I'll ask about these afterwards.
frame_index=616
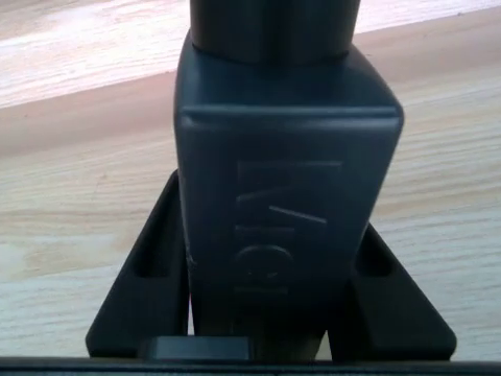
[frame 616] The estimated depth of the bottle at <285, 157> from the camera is five centimetres.
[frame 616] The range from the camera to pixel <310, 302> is eight centimetres.
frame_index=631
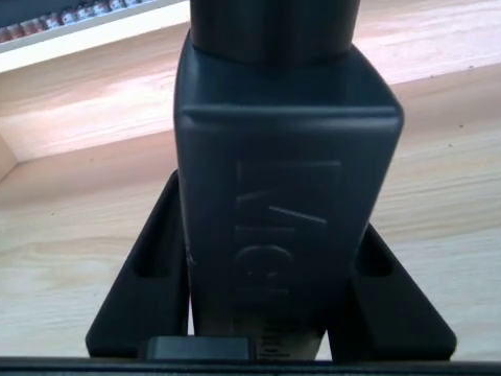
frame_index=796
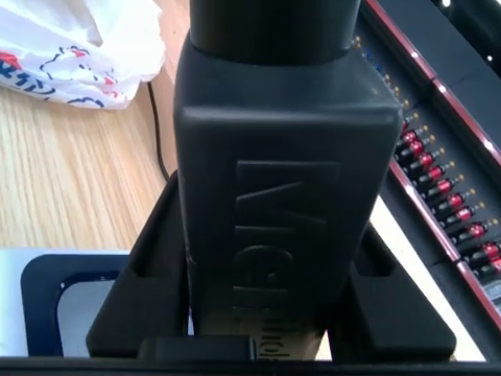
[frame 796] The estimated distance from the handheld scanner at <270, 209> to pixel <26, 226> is nineteen centimetres.
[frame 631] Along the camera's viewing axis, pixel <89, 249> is thirty-four centimetres out.
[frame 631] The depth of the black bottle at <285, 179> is six centimetres.
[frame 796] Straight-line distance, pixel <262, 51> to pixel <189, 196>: three centimetres.
